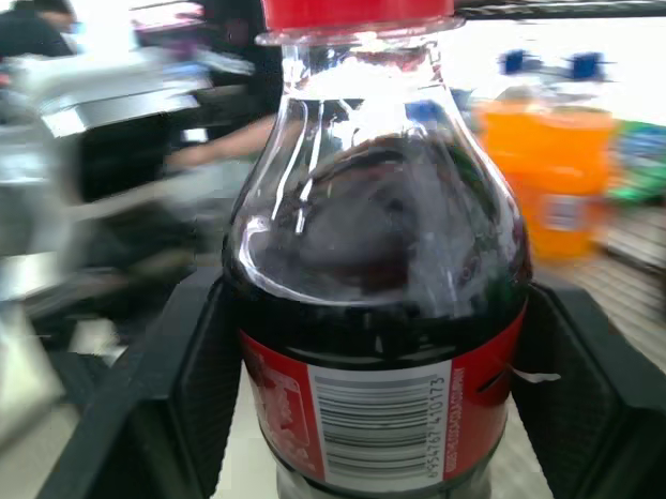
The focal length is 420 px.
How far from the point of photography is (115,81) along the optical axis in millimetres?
138

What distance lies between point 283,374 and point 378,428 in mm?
17

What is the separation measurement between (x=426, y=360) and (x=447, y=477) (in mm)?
29

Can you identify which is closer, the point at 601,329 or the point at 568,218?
the point at 601,329

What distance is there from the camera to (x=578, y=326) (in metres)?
0.066

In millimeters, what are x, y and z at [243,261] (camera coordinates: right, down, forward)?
(-15, 2, 70)

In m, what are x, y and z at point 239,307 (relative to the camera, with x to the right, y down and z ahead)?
(-0.016, 0.010, 0.070)

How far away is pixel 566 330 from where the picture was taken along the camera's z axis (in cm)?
6.7

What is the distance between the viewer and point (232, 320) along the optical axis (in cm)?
7.7

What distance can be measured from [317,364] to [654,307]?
33.4cm

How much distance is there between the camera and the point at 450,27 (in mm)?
63

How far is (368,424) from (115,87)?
134mm

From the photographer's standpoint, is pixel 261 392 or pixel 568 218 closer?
pixel 261 392

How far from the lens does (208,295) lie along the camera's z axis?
0.073m

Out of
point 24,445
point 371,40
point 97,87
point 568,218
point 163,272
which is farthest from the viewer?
point 568,218

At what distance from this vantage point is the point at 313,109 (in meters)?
0.069

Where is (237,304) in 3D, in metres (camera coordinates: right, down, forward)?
(-0.016, 0.009, 0.071)

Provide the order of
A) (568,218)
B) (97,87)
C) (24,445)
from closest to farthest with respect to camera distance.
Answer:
(97,87) → (24,445) → (568,218)

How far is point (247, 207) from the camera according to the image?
0.074 m

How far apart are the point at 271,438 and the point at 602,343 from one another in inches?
2.36

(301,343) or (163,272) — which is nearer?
(301,343)

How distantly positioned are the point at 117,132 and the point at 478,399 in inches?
5.34

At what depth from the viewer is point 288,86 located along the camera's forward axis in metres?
0.071
